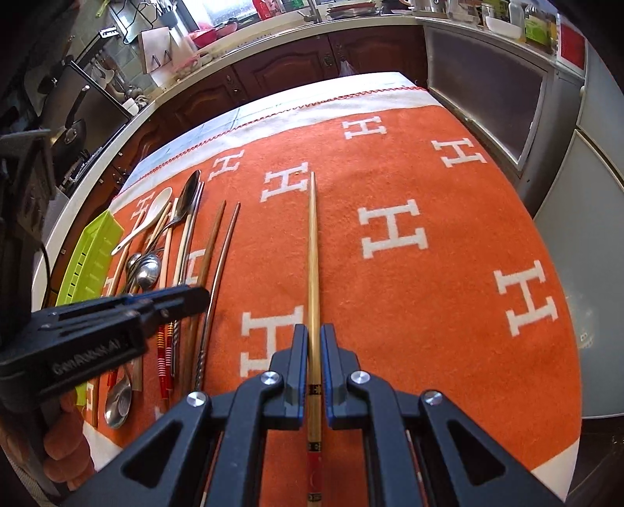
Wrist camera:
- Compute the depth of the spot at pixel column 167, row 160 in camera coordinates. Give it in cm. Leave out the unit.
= 35.5
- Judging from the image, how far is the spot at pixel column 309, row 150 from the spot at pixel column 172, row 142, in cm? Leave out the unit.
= 42.0
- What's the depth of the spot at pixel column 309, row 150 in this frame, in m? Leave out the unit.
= 0.231
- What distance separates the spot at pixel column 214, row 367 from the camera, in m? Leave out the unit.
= 0.147
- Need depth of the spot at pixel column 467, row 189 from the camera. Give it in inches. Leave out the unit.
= 6.2
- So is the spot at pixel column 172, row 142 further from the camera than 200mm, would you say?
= Yes
